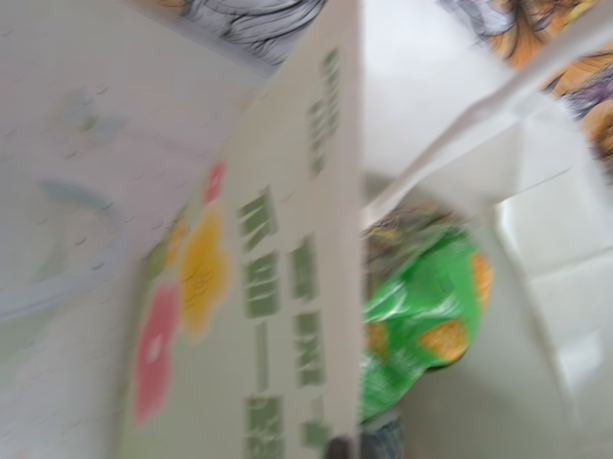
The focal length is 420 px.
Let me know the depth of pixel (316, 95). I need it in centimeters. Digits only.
11.9
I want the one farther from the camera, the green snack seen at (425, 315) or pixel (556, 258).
pixel (556, 258)
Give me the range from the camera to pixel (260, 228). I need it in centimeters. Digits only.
13.6
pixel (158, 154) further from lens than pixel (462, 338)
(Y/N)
Y
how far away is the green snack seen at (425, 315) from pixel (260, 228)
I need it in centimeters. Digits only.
6.7
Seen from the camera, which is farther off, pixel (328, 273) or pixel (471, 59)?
pixel (471, 59)
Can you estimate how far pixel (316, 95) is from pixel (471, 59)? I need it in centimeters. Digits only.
6.8
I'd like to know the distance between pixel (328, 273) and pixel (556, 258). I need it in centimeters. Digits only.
14.0
